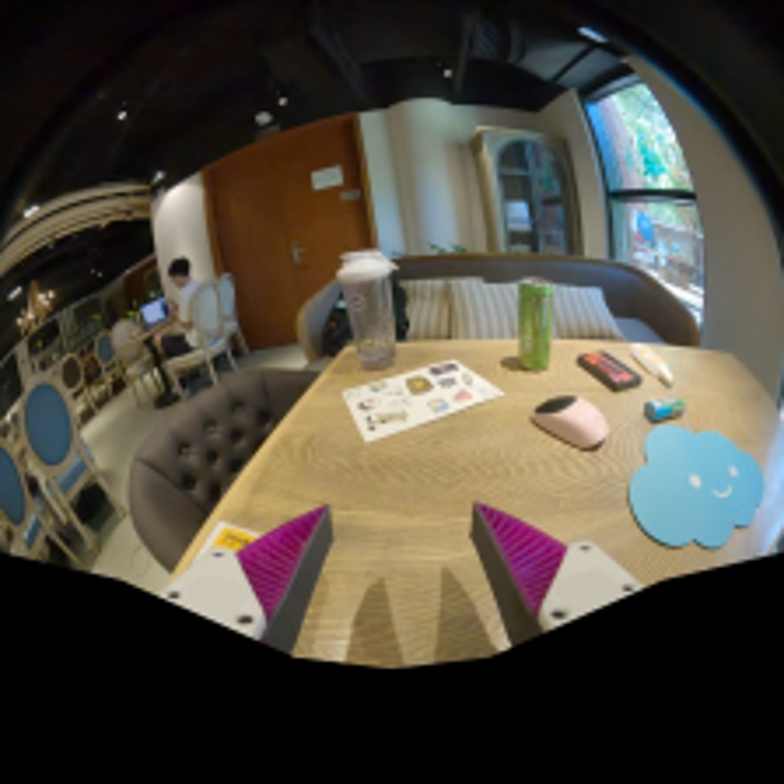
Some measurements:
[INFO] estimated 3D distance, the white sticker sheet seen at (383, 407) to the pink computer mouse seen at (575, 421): 26.5 cm
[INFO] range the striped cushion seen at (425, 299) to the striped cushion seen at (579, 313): 71.9 cm
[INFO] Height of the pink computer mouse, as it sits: 2.8 cm
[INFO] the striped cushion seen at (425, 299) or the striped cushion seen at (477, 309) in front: The striped cushion seen at (477, 309)
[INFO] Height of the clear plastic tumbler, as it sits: 20.0 cm
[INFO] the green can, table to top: 14.1 cm
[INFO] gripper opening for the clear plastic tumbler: 7.9 cm
